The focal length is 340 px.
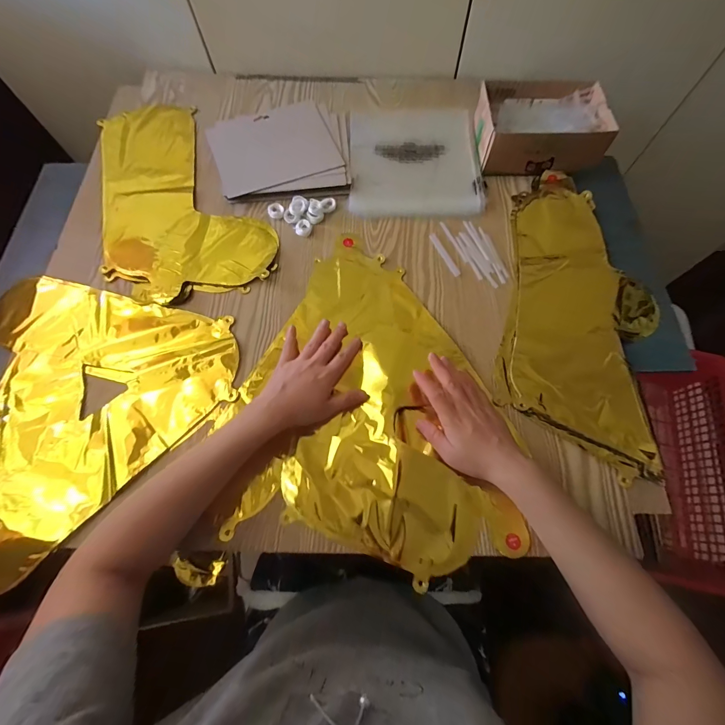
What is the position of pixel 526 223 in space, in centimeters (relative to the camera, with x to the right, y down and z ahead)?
(25.4, -21.4, 52.4)

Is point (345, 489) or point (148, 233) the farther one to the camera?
point (148, 233)

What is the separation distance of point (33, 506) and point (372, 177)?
0.632 metres

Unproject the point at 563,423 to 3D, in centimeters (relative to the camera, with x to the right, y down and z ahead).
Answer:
(24.4, 7.3, 41.2)

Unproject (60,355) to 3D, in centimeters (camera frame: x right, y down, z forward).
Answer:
(-39.8, -1.0, 45.5)

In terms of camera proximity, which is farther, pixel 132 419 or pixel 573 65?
pixel 573 65

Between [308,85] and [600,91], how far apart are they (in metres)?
0.507

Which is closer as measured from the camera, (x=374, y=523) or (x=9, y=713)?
(x=9, y=713)

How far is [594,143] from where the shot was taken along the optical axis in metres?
0.504

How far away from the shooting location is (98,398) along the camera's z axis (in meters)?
0.432

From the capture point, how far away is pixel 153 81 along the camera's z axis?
0.649 m

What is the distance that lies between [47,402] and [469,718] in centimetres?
54.0

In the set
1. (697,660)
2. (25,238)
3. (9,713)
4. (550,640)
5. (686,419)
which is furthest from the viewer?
(686,419)

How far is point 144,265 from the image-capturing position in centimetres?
49.6

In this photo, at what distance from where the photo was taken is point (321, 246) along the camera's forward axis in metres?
0.511

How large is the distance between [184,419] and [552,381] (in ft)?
1.508

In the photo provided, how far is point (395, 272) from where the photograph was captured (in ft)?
1.623

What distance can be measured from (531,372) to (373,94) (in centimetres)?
58.3

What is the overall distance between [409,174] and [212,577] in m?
1.014

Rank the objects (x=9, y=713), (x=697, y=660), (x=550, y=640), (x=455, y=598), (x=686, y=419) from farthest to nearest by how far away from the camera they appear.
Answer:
(x=686, y=419) → (x=550, y=640) → (x=455, y=598) → (x=697, y=660) → (x=9, y=713)

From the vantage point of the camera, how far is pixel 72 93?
88.2 cm

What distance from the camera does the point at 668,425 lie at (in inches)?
32.09

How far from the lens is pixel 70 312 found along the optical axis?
18.87 inches
